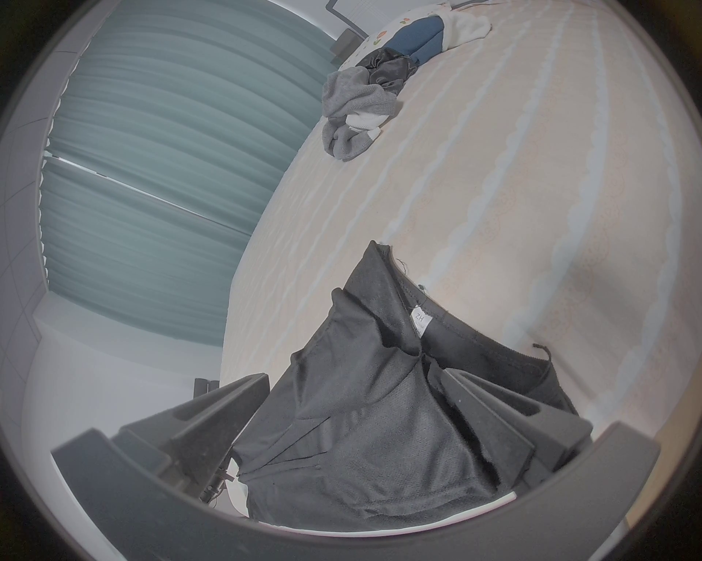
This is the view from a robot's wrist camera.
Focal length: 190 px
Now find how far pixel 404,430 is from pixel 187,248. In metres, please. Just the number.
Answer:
1.930
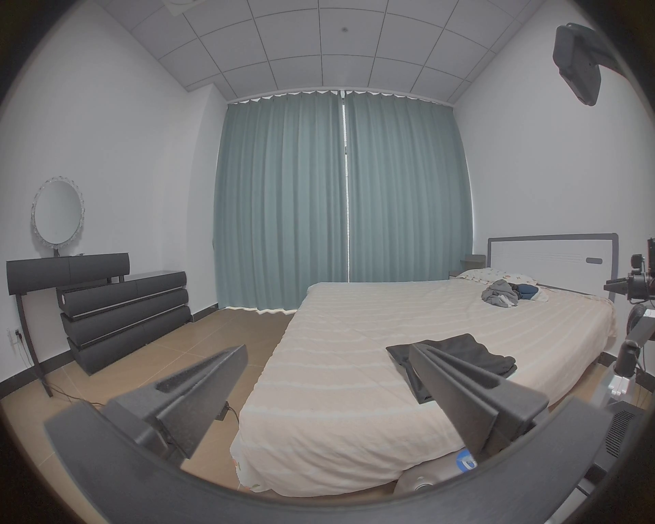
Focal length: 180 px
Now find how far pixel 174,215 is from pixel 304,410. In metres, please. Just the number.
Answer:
2.172
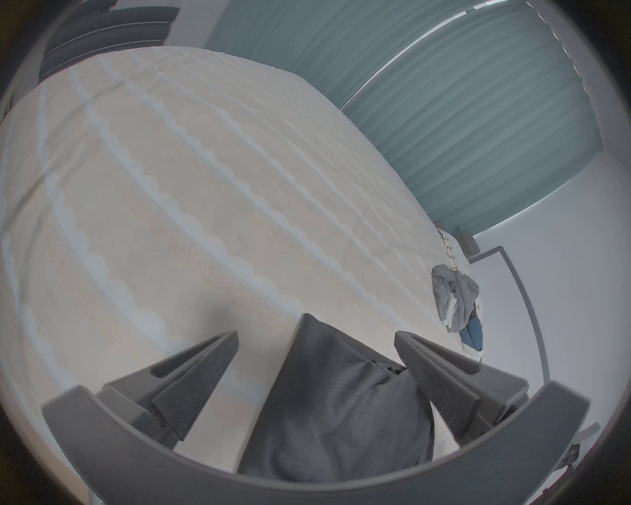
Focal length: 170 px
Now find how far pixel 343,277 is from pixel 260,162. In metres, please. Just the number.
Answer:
0.188
